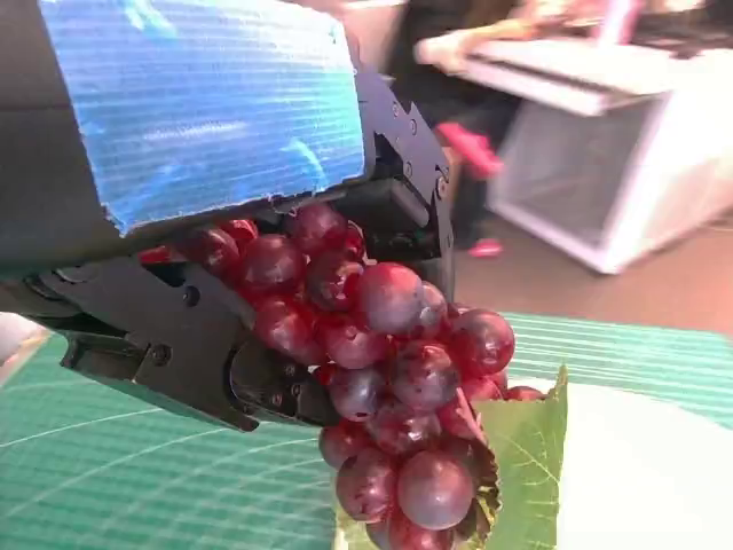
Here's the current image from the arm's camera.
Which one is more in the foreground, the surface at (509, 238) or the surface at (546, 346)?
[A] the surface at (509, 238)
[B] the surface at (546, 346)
[B]
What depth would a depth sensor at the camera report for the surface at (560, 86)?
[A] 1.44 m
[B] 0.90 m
[A]
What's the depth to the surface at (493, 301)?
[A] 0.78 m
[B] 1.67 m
[B]
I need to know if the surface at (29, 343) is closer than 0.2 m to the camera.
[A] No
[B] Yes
[A]
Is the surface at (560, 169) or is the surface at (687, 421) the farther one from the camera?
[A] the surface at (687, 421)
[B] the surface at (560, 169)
[B]
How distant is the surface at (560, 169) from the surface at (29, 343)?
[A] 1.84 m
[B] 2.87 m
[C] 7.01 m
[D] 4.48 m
[A]
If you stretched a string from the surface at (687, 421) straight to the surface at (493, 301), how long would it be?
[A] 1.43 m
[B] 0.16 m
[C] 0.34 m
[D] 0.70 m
[A]
